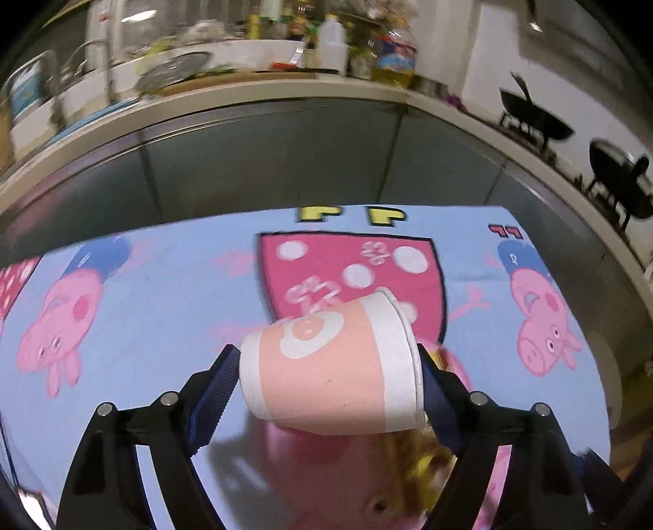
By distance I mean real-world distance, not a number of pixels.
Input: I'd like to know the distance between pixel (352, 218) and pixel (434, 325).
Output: about 16.2 cm
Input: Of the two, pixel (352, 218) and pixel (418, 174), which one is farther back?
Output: pixel (418, 174)
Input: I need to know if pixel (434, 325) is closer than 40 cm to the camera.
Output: yep
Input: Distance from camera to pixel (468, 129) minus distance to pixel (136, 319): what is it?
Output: about 33.8 cm
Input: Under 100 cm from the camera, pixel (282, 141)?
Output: yep
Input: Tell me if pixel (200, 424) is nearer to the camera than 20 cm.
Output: yep
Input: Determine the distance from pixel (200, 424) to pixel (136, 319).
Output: about 18.3 cm
